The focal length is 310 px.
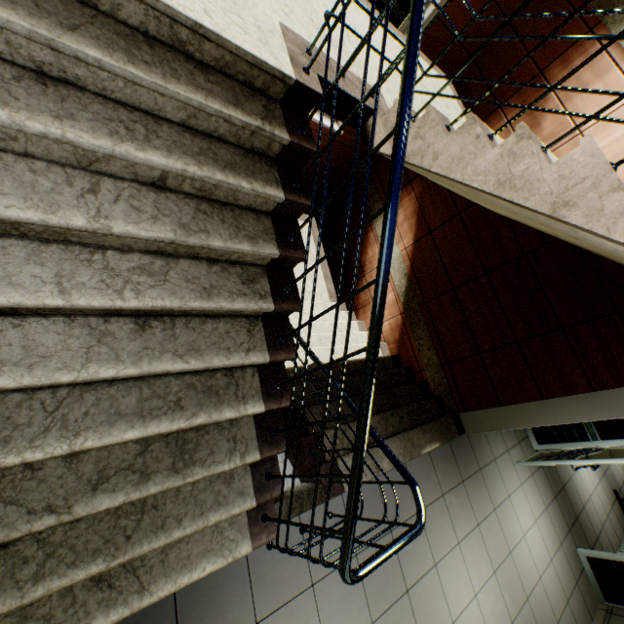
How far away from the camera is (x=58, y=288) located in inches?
52.6

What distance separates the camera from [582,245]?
2.80 metres

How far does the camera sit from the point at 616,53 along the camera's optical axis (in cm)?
332

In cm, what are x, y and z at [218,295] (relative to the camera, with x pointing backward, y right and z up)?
(-178, -53, 9)

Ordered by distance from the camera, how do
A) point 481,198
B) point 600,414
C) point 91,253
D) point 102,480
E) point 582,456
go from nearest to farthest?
1. point 91,253
2. point 102,480
3. point 481,198
4. point 600,414
5. point 582,456

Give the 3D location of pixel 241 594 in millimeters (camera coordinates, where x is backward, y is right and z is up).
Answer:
(-2180, -494, -1972)

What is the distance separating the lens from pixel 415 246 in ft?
17.0

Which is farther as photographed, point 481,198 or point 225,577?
point 481,198

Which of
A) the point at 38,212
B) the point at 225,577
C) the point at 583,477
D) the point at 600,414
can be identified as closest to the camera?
the point at 38,212

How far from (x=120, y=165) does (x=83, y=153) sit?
14 centimetres

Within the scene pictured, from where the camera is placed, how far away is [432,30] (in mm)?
4059

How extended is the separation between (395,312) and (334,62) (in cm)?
391

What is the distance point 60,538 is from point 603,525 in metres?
8.66

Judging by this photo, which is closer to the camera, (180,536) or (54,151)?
(54,151)

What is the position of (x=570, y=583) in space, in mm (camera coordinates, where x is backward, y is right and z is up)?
(-4594, 3811, -3998)

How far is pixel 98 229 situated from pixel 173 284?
1.33 ft

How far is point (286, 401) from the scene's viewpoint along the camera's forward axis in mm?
2174

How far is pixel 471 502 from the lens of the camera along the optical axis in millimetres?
3984

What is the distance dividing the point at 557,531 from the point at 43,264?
7.17m

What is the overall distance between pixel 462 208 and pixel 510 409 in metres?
2.86

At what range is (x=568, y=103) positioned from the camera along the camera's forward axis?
3.63 m

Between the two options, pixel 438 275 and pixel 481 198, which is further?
pixel 438 275

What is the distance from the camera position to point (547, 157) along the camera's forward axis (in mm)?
1671
